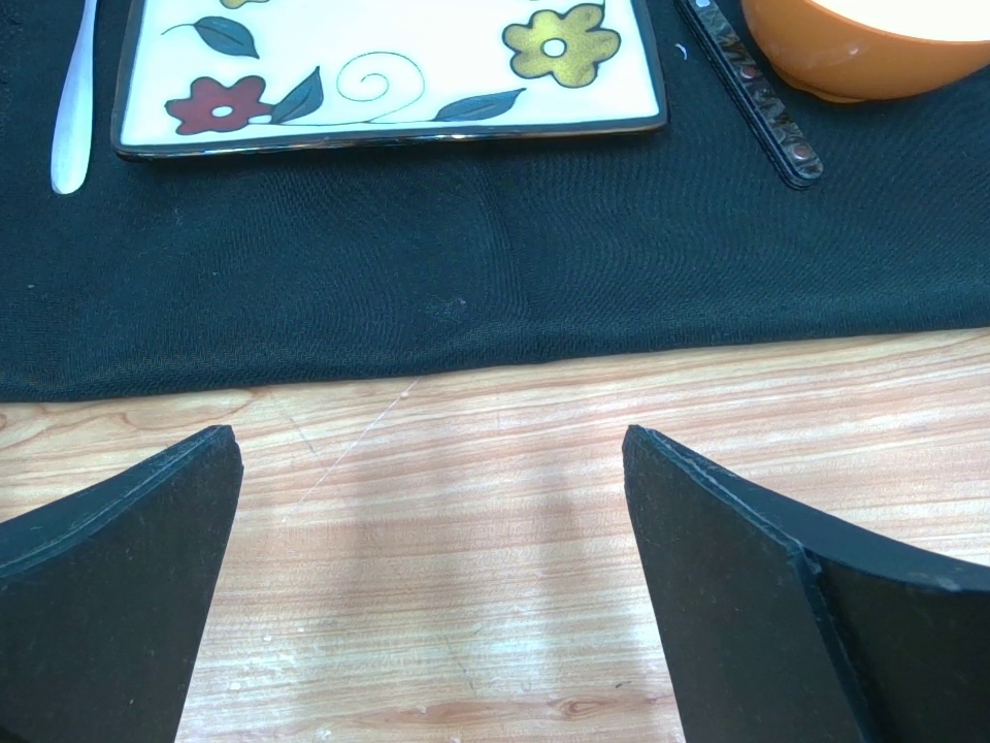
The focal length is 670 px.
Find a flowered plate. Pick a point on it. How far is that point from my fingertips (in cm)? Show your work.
Where the fingertips would meet: at (429, 446), depth ≈ 14.9 cm
Flowered plate: at (251, 73), depth ≈ 27.3 cm
Forward = object depth - fingertip depth = 27.3 - 14.9 = 12.4 cm
Right of the fingertips ≈ -7.4 cm
Down from the fingertips ≈ -13.9 cm
Total distance = √(forward² + right² + down²) = √(12.4² + (-7.4)² + (-13.9)²) = 20.0 cm
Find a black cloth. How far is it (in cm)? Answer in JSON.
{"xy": [297, 266], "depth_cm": 23.6}
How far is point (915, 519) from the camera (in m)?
0.208
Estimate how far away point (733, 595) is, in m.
0.095
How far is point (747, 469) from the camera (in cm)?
21.5
